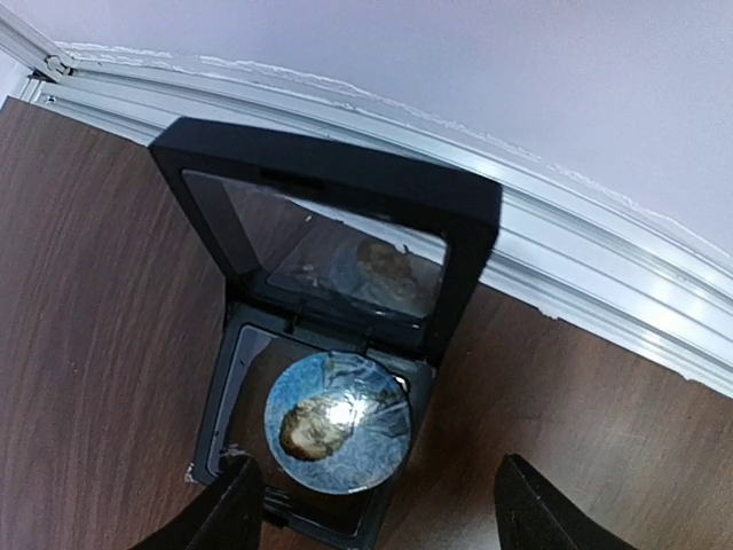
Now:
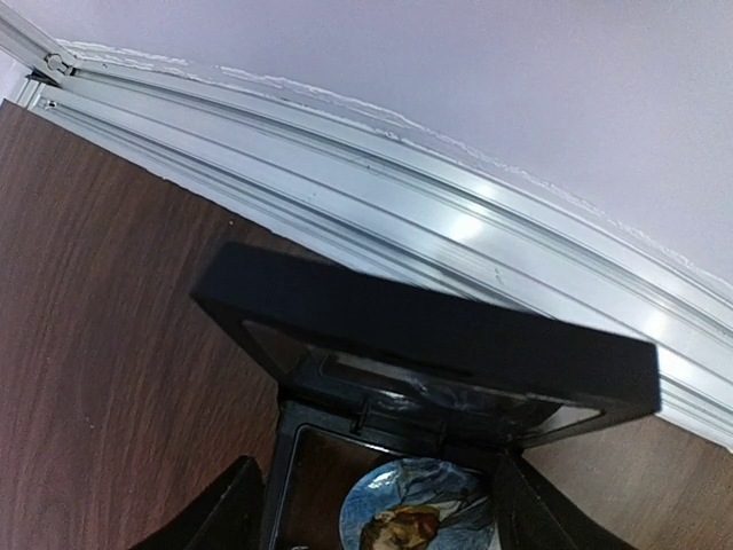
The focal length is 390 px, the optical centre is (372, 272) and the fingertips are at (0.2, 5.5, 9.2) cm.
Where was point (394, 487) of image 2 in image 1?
[320, 376]
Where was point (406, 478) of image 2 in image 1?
[331, 369]
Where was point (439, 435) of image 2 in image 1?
[363, 339]
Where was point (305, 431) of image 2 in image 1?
[247, 330]
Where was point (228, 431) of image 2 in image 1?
[190, 355]
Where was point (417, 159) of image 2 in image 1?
[371, 126]
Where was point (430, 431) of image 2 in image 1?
[356, 334]
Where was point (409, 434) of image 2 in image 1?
[337, 336]
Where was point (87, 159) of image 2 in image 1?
[82, 138]
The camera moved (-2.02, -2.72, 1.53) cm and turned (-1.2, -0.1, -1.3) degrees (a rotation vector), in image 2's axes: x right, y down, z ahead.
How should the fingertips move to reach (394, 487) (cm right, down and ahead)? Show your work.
Same point in image 1: (320, 376)
Lens distortion: too large to triangulate
Depth ≈ 8.8 cm
Right of the camera ≈ 0.6 cm
Down from the camera ≈ 5.4 cm
Offset = (right, down, depth) − fingertips = (0.6, 5.4, 8.8) − (0.2, 5.5, 9.2) = (0.4, -0.1, -0.4) cm
Between the fingers? yes
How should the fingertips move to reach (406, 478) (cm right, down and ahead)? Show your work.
Same point in image 1: (331, 369)
Lens distortion: too large to triangulate
Depth ≈ 8.9 cm
Right of the camera ≈ 0.9 cm
Down from the camera ≈ 5.2 cm
Offset = (right, down, depth) − fingertips = (0.9, 5.2, 8.9) − (0.2, 5.5, 9.2) = (0.7, -0.3, -0.3) cm
Between the fingers? yes
